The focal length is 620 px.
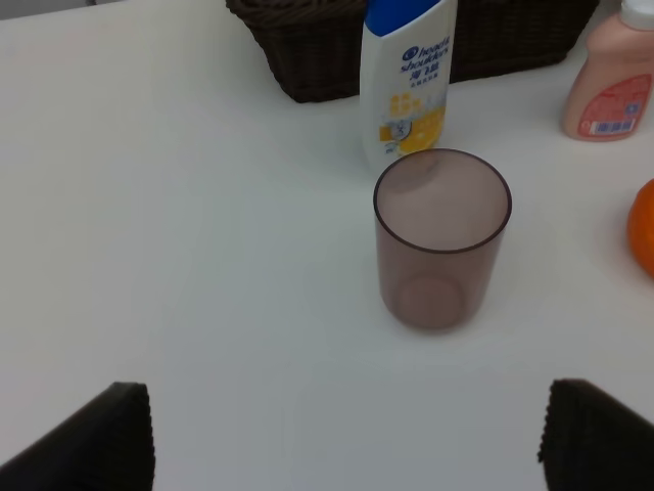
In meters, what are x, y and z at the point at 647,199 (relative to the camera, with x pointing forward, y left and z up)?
(0.384, -0.196, 0.026)

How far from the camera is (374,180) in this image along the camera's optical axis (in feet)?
1.53

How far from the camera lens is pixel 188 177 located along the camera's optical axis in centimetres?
47.5

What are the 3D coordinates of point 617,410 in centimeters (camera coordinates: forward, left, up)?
(9.8, -4.5, -2.6)

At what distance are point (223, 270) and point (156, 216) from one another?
72 millimetres

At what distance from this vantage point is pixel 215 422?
1.190ft

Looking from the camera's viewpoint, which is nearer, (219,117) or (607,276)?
(607,276)

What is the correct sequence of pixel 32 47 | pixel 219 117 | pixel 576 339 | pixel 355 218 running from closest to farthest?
pixel 576 339, pixel 355 218, pixel 219 117, pixel 32 47

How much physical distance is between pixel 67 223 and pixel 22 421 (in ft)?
0.48

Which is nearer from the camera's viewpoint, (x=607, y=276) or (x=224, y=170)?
(x=607, y=276)

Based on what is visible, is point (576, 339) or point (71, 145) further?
point (71, 145)

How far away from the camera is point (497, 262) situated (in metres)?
0.42

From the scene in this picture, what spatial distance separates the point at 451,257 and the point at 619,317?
0.15 m

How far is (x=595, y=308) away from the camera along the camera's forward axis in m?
0.39

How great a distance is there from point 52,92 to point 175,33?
4.82 inches

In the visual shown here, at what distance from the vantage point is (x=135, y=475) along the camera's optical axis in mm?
104

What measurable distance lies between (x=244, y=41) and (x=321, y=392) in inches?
13.58

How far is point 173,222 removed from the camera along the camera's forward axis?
1.480 feet

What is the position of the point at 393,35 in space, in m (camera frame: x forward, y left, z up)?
(0.344, -0.037, 0.114)

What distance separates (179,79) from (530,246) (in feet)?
1.07

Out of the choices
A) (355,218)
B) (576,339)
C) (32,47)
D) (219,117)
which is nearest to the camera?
(576,339)

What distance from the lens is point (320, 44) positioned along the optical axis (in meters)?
0.45

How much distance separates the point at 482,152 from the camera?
0.48m
